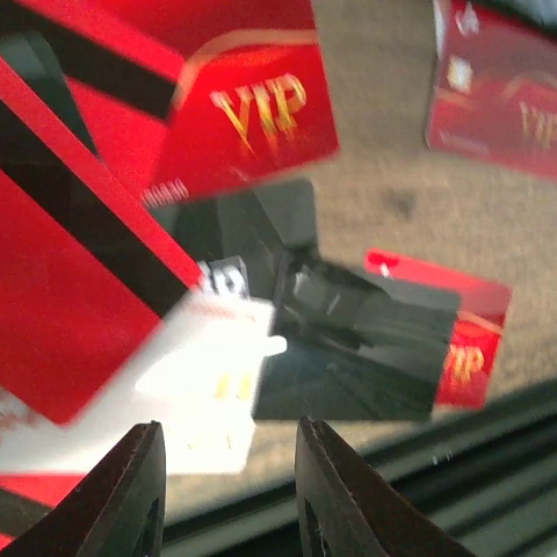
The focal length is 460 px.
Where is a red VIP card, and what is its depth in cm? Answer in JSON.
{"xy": [508, 84], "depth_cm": 17.1}
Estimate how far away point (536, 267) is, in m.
0.198
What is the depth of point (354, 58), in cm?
14.0
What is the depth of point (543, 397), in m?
0.218
